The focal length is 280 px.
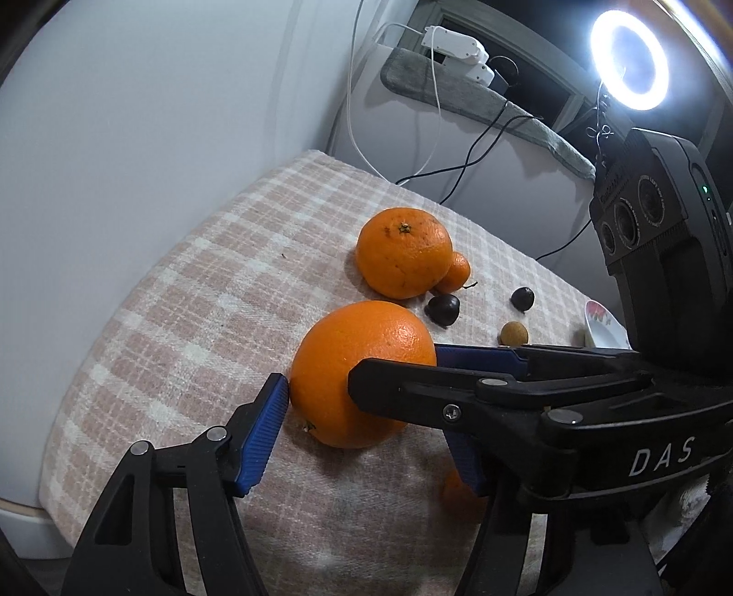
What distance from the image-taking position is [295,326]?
0.17 m

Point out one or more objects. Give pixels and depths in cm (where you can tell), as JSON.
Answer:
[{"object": "large orange", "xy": [348, 367]}, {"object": "pink checked cloth", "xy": [183, 330], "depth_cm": 13.7}, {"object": "plate", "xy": [605, 326]}, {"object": "small mandarin", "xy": [456, 273], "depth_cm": 22.3}]

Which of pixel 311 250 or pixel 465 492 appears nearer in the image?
pixel 465 492

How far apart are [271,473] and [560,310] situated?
1.237ft

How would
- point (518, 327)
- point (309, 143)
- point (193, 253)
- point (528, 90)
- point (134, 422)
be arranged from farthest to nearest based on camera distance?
point (528, 90) > point (309, 143) > point (518, 327) > point (193, 253) > point (134, 422)

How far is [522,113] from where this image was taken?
335 mm

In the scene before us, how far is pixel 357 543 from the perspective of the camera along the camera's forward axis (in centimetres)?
9.7

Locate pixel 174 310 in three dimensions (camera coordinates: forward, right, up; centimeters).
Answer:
(14.2, -11.2, -0.3)

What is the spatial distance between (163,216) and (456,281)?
22.7 cm

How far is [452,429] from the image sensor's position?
0.227 ft

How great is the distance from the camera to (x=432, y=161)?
0.45 meters

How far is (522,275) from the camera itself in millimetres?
323

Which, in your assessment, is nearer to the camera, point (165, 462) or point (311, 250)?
point (165, 462)

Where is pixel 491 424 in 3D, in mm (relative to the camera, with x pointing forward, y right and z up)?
(57, 31, -28)

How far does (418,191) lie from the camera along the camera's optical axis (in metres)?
0.50

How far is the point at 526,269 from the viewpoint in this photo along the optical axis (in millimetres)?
341

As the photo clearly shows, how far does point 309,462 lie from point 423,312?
0.14m

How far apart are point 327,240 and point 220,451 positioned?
0.633 feet
